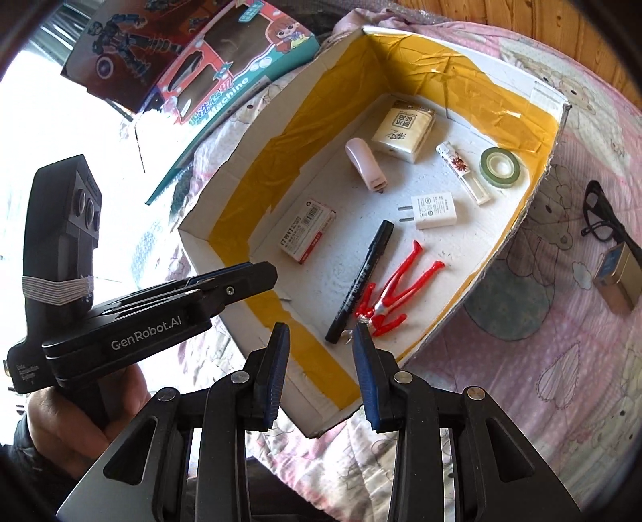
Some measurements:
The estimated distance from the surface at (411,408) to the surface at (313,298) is 21.3 cm.
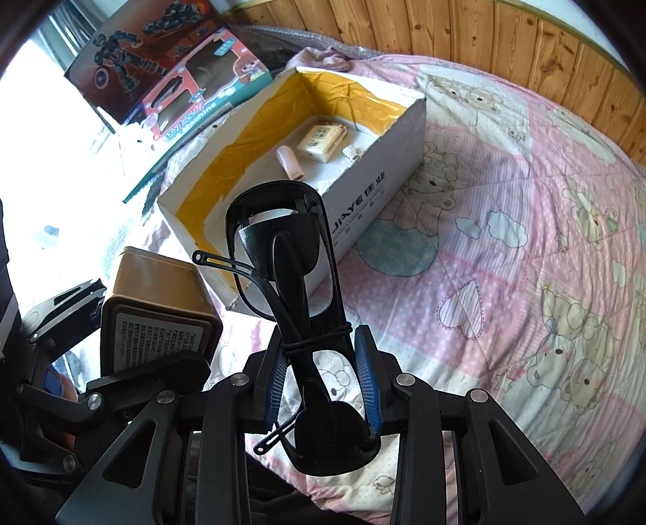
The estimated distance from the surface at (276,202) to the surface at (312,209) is 1.7 cm.
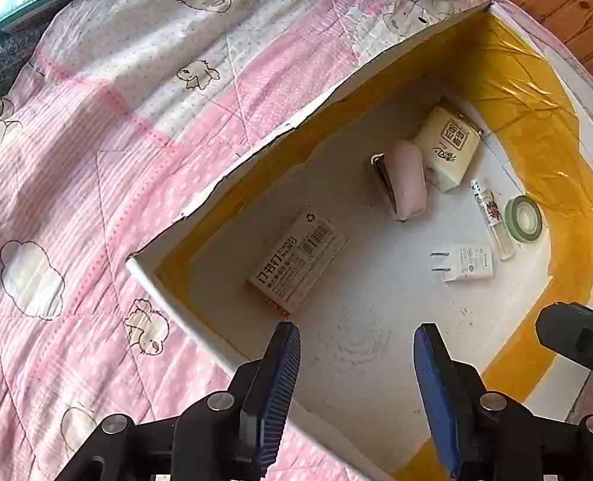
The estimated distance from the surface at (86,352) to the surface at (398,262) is 24.6 cm.
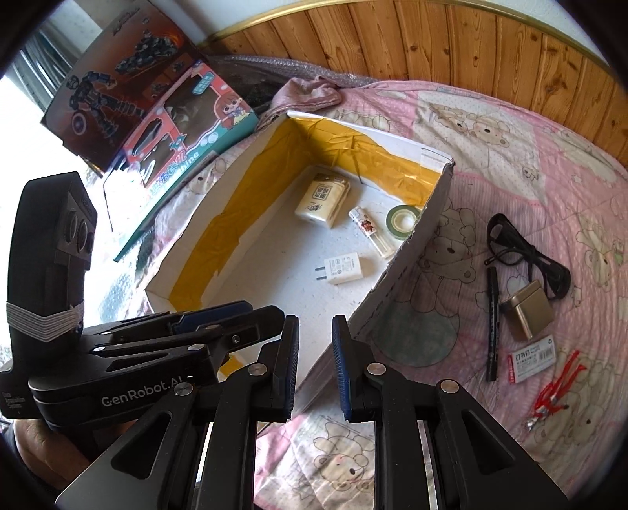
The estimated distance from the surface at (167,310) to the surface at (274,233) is 19.0 cm.
